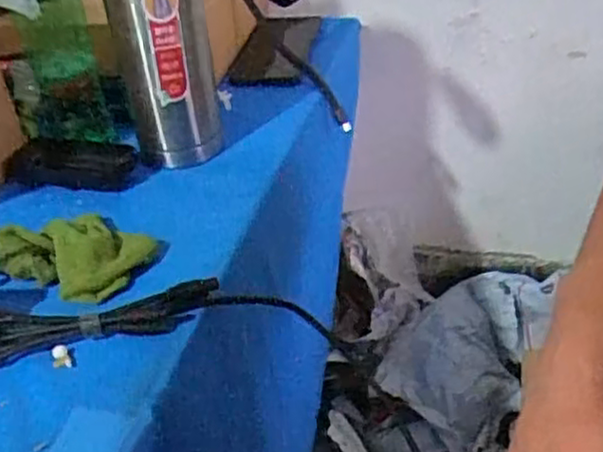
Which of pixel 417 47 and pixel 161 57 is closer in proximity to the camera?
pixel 161 57

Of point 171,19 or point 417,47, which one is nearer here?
point 171,19

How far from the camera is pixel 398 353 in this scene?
1017mm

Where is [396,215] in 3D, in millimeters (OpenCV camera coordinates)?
(132, -9, 1031)

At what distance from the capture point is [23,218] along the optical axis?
0.594 meters

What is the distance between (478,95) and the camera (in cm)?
94.8

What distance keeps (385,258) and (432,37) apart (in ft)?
0.941

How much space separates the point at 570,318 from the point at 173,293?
0.266m

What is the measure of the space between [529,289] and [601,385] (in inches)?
30.16

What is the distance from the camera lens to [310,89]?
2.414 feet

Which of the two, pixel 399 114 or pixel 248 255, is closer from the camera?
pixel 248 255

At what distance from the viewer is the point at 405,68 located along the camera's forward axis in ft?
3.056

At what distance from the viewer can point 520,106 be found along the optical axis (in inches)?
37.44

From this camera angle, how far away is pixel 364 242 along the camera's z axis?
97.2 cm

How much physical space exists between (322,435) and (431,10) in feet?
1.806

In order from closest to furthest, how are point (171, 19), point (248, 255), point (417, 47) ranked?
1. point (171, 19)
2. point (248, 255)
3. point (417, 47)

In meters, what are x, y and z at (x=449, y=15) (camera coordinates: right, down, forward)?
(0.168, -0.234, 0.885)

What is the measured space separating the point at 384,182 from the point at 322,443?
36.9 centimetres

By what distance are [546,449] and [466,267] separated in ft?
2.638

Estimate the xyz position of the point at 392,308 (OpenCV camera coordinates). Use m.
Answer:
(0.127, 0.120, 1.011)

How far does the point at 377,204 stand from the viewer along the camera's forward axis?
1030 millimetres

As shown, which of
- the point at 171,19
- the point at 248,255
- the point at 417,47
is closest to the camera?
the point at 171,19

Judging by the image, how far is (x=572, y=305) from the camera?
0.304 metres
